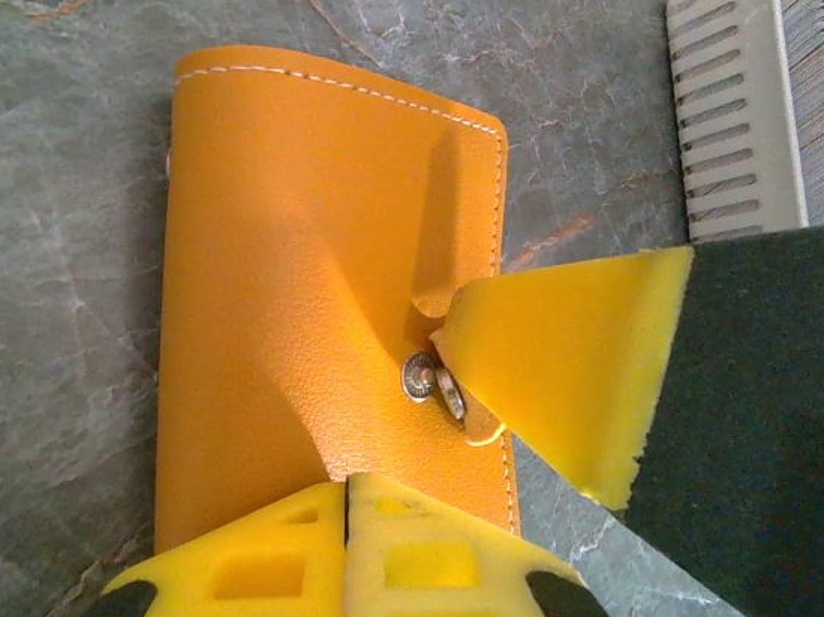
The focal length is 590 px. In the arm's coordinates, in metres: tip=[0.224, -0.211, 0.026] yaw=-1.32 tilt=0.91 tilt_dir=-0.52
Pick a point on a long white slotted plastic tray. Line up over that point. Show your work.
Long white slotted plastic tray: at (724, 110)
Where the gripper would land: (288, 492)
Error right in the picture: about 0.181 m
Error up in the picture: about 0.119 m
Picture right, in the arm's axes = (cos(yaw), sin(yaw)) = (cos(-1.32), sin(-1.32)) = (0.248, -0.969)
Picture up, in the arm's axes = (-sin(yaw), cos(yaw)) = (0.969, 0.248)
Move = error right * picture right + error up * picture up = 0.181 * (0.248, -0.969) + 0.119 * (0.969, 0.248) = (0.160, -0.146) m
Goal = tip + move = (0.224, -0.211) + (0.160, -0.146) = (0.384, -0.357) m
Distance to move = sqrt(0.160^2 + (-0.146)^2) = 0.217 m
Lined up already (within 0.02 m)? 0.217 >= 0.02, so no
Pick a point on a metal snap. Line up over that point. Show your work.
Metal snap: at (420, 376)
Where the gripper would land: (288, 492)
Error right in the picture: about 0.013 m
Error up in the picture: about 0.020 m
Picture right, in the arm's axes = (cos(yaw), sin(yaw)) = (cos(-1.32), sin(-1.32)) = (0.248, -0.969)
Picture up, in the arm's axes = (-sin(yaw), cos(yaw)) = (0.969, 0.248)
Move = error right * picture right + error up * picture up = 0.013 * (0.248, -0.969) + 0.020 * (0.969, 0.248) = (0.023, -0.008) m
Goal = tip + move = (0.224, -0.211) + (0.023, -0.008) = (0.247, -0.219) m
Distance to move = sqrt(0.023^2 + (-0.008)^2) = 0.024 m
Lined up already (within 0.02 m)? 0.024 >= 0.02, so no
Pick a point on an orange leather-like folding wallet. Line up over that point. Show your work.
Orange leather-like folding wallet: at (312, 259)
Where the gripper would land: (288, 492)
Error right in the picture: about -0.010 m (measured parallel to the ground, though from here the point appears right of the landing spot)
Error up in the picture: about 0.039 m
Picture right, in the arm's axes = (cos(yaw), sin(yaw)) = (cos(-1.32), sin(-1.32)) = (0.248, -0.969)
Picture up, in the arm's axes = (-sin(yaw), cos(yaw)) = (0.969, 0.248)
Move = error right * picture right + error up * picture up = -0.010 * (0.248, -0.969) + 0.039 * (0.969, 0.248) = (0.035, 0.019) m
Goal = tip + move = (0.224, -0.211) + (0.035, 0.019) = (0.259, -0.192) m
Distance to move = sqrt(0.035^2 + 0.019^2) = 0.040 m
Lined up already (within 0.02 m)? 0.040 >= 0.02, so no
